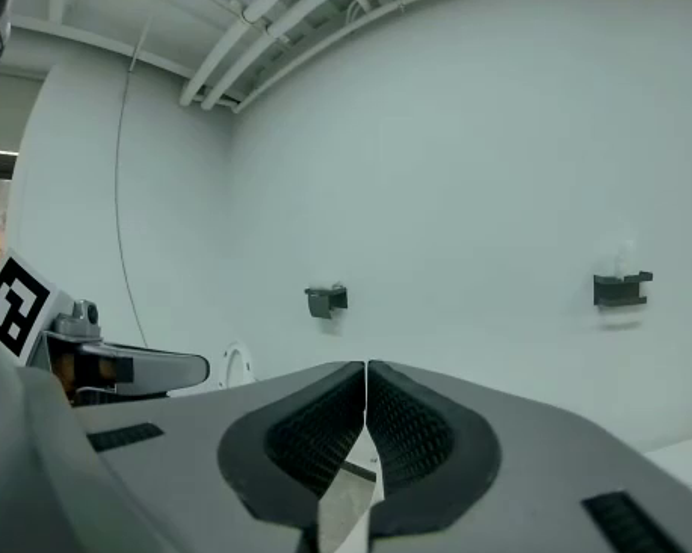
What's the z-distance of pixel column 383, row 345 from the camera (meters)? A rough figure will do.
0.96
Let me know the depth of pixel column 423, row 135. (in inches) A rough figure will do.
30
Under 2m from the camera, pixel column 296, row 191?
Yes.
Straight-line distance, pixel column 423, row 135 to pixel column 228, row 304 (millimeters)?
1739
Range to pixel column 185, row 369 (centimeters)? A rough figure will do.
15
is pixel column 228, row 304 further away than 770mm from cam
Yes.
